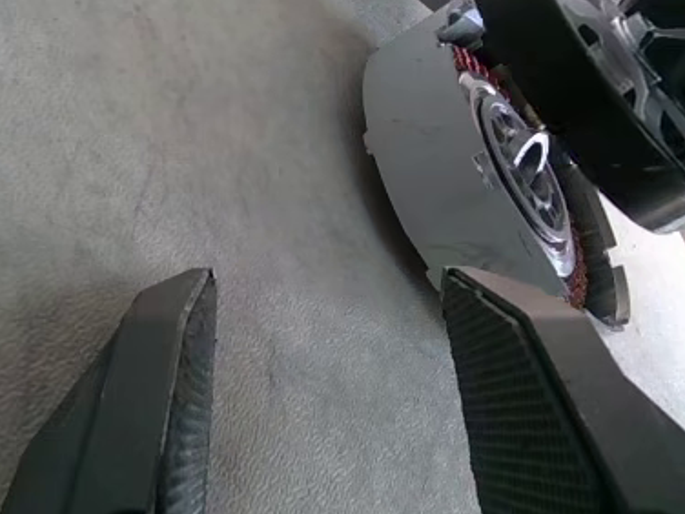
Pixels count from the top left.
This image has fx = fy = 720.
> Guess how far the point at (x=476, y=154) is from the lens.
15.4 cm
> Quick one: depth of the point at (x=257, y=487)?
10.4 cm
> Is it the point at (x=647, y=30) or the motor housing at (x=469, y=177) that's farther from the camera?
the point at (x=647, y=30)
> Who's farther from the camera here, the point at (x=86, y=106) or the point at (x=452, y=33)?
the point at (x=452, y=33)
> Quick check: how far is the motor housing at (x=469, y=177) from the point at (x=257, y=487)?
8.2 cm
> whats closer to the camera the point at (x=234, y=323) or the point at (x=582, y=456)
the point at (x=582, y=456)
